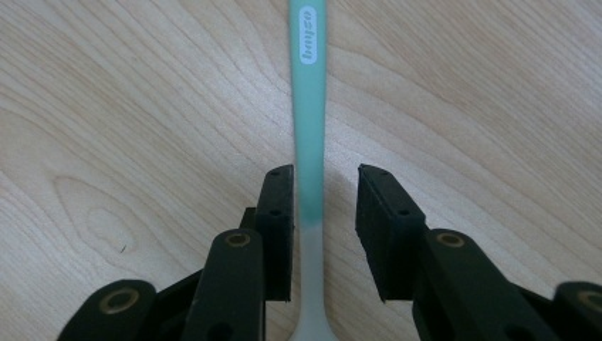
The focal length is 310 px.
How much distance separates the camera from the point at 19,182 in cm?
12.7

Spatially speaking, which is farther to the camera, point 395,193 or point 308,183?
point 308,183

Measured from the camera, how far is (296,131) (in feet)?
0.419

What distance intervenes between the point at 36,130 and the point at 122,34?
0.176ft

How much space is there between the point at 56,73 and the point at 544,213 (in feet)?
0.704

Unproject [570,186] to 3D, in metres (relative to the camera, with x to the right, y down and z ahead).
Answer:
(0.114, 0.007, 0.129)

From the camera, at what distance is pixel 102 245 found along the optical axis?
12.6cm

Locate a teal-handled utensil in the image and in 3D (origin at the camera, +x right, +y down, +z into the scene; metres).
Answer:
(311, 105), at (0.005, -0.026, 0.126)

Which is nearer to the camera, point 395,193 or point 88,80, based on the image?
point 395,193

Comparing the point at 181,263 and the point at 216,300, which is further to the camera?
the point at 181,263

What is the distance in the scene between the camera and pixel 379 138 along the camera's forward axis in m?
0.130

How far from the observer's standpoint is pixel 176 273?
4.93 inches

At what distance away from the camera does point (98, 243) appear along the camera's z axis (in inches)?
4.95

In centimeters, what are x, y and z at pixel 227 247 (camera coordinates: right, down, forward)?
(-1.6, 1.7, 6.7)

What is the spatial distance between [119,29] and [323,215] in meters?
0.117

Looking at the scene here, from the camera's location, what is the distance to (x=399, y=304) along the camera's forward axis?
12.6 cm

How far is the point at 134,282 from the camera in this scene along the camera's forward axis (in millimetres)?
61

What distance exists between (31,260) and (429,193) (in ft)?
0.543
